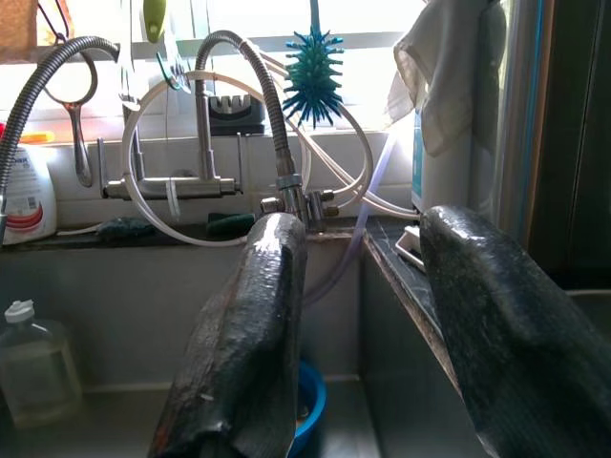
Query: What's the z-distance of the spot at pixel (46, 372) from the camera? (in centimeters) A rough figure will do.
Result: 48
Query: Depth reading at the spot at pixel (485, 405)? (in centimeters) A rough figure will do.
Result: 6
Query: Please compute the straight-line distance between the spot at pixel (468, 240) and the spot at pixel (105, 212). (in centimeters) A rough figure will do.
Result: 57
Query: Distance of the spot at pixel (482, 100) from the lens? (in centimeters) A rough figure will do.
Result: 34
